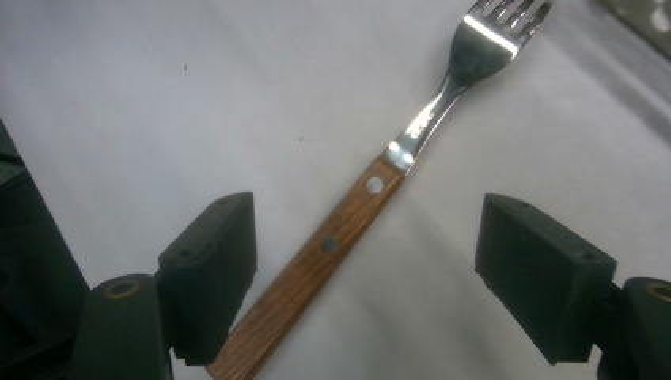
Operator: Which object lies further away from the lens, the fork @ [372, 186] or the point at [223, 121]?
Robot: the point at [223, 121]
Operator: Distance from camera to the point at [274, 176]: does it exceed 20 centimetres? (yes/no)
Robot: no
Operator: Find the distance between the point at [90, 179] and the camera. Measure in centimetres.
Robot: 14.7 centimetres
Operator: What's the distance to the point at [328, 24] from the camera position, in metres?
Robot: 0.150 metres
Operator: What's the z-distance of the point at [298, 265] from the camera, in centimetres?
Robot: 12.2 centimetres
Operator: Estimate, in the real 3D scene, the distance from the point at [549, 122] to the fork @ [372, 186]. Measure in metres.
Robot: 0.075 metres
